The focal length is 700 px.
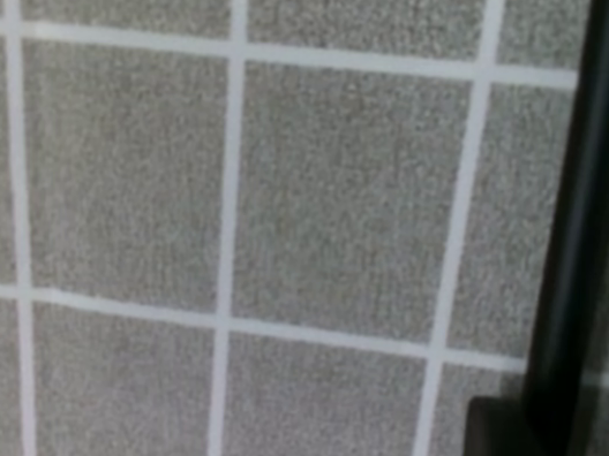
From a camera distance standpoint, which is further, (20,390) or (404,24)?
(20,390)

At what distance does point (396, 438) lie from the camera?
0.427ft

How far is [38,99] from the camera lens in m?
0.119

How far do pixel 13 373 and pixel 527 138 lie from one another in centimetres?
10.3

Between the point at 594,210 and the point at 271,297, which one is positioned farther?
the point at 271,297

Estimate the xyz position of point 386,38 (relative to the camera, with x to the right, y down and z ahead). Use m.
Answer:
(0.013, -0.029, 0.112)

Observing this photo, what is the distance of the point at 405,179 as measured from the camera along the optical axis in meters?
0.117

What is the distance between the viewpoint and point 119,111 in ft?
0.387

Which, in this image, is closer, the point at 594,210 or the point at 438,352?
the point at 594,210

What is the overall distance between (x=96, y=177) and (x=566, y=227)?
0.076 m

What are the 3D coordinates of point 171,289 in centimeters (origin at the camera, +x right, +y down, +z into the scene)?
(-2.4, 1.1, 12.6)

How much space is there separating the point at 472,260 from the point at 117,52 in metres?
0.068

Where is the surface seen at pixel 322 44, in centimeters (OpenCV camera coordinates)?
(0.3, -2.9, 11.3)

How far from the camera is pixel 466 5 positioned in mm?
110

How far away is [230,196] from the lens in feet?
0.395

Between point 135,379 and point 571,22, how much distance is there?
0.317ft

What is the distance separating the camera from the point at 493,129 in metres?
0.114

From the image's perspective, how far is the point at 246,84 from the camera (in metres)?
0.115

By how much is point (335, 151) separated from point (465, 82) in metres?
0.023

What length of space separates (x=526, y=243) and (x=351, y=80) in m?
0.040

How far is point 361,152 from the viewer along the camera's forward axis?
11.7cm
